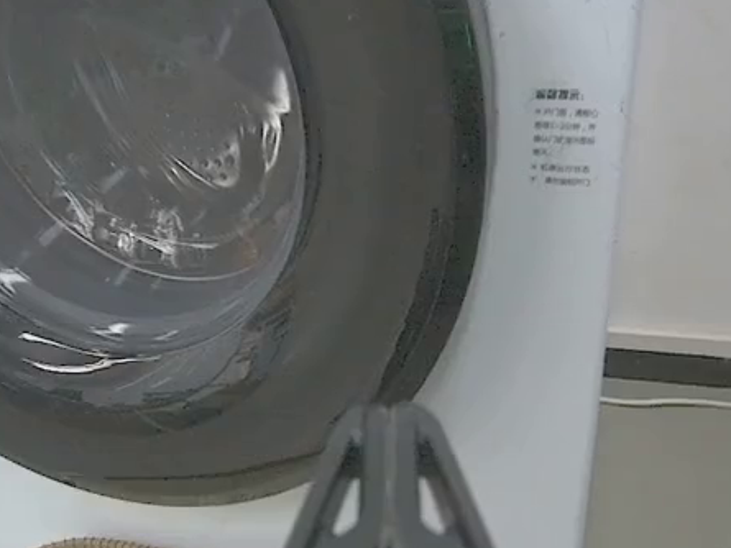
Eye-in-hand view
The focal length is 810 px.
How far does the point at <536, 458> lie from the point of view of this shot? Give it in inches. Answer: 19
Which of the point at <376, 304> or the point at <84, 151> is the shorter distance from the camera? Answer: point at <376, 304>
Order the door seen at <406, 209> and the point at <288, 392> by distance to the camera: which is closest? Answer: door seen at <406, 209>
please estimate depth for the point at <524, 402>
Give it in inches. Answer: 18
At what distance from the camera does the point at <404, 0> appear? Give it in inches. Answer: 14
